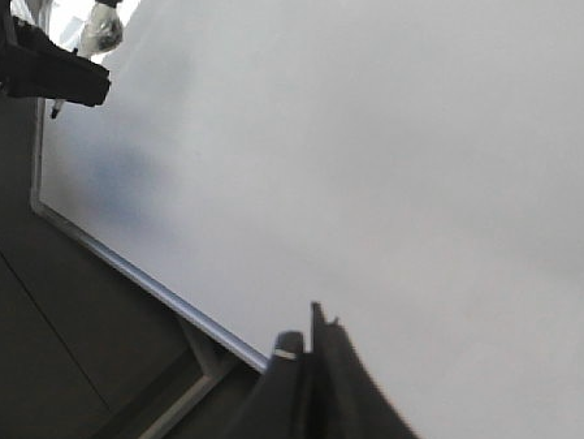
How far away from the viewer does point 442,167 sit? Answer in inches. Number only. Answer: 17.4
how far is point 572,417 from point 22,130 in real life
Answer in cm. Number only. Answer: 78.4
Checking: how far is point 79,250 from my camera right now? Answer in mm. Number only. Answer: 1068
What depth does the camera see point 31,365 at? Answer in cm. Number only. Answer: 110.3
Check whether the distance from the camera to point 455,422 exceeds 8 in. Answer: Yep.
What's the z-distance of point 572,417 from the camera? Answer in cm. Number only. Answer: 40.3
